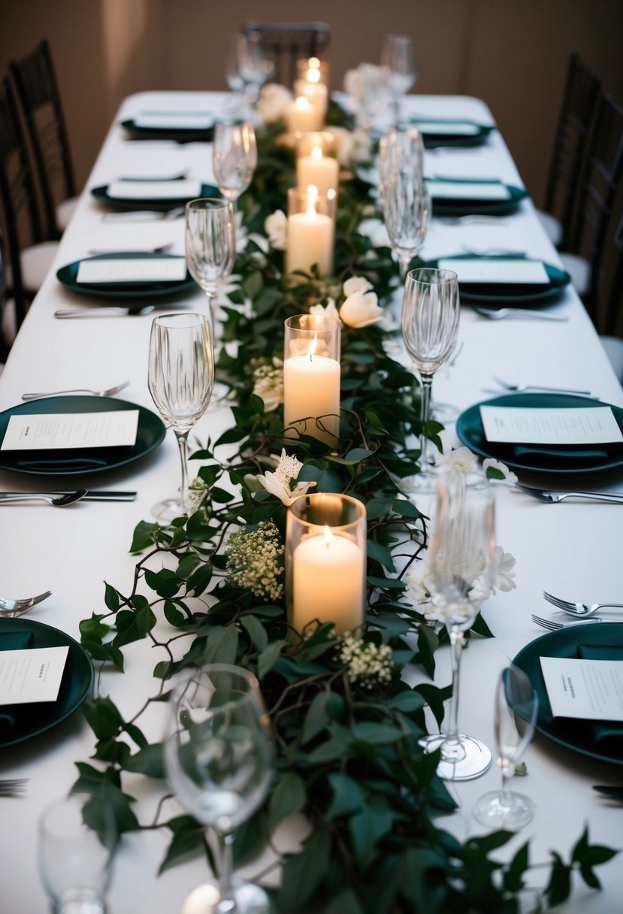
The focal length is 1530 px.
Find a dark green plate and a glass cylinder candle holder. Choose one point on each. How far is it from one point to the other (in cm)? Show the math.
Dark green plate: at (509, 289), depth ≈ 242.6 cm
Glass cylinder candle holder: at (326, 562), depth ≈ 148.2 cm
Difference across the image ≈ 47.5 cm
Depth difference = 242.6 - 148.2 = 94.4 cm
Straight-line distance = √(difference across the image² + depth difference²) = √(47.5² + 94.4²) = 105.7 cm
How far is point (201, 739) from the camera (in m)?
1.311
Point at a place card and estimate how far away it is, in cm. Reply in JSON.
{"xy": [549, 426], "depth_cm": 196.1}
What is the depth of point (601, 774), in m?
1.490
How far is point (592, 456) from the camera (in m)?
1.905
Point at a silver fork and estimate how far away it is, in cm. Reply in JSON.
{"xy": [79, 391], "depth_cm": 207.4}
